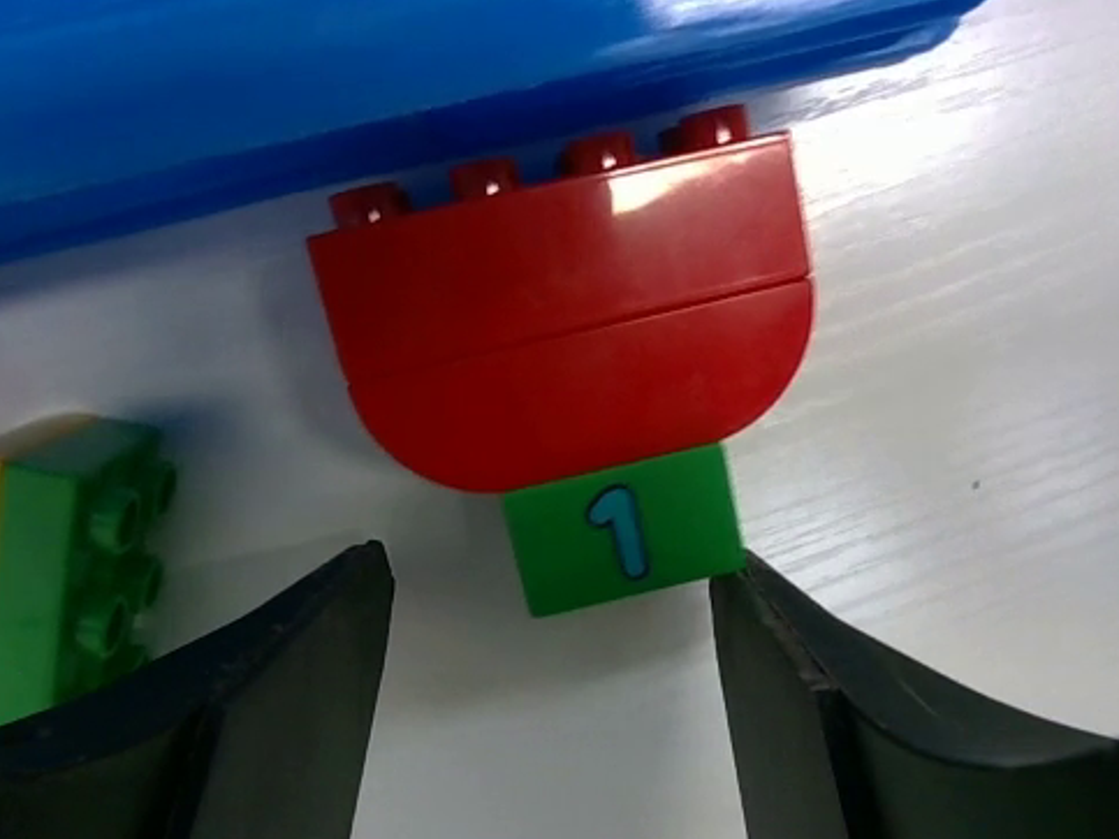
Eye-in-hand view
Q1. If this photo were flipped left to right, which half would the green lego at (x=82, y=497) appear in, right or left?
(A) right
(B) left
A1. (A)

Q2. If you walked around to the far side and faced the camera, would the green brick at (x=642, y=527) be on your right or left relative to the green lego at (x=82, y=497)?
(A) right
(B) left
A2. (B)

